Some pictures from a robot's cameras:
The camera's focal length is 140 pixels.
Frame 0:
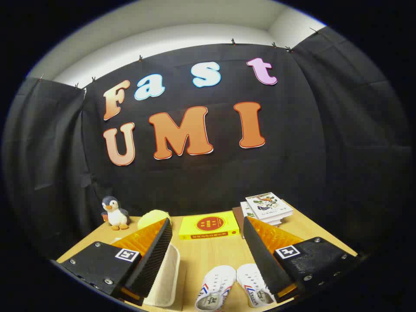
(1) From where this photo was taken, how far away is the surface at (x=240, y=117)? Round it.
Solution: 33 inches
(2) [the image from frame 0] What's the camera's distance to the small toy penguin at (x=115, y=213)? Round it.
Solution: 24 inches
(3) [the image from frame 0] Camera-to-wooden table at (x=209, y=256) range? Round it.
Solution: 15 inches
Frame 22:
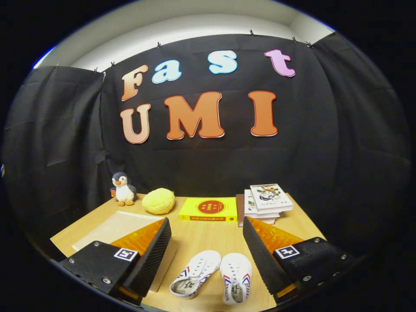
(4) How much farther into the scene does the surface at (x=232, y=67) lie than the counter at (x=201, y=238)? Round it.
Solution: 12 inches
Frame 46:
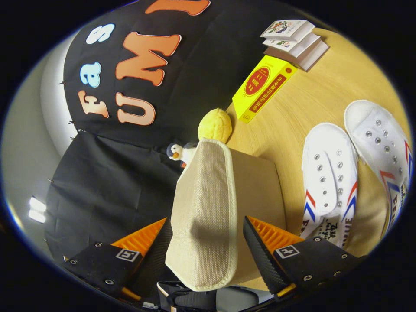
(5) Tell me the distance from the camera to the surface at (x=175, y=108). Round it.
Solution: 33 inches
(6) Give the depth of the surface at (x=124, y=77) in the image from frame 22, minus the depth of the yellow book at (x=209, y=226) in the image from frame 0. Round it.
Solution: 15 inches
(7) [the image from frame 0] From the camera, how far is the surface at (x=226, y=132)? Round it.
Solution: 33 inches
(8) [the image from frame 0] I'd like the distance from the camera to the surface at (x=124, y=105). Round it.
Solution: 35 inches
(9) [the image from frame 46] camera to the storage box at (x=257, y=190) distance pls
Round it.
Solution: 8 inches
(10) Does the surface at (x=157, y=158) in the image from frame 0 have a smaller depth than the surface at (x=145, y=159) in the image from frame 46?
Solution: yes
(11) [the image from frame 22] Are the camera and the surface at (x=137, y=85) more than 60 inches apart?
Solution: no
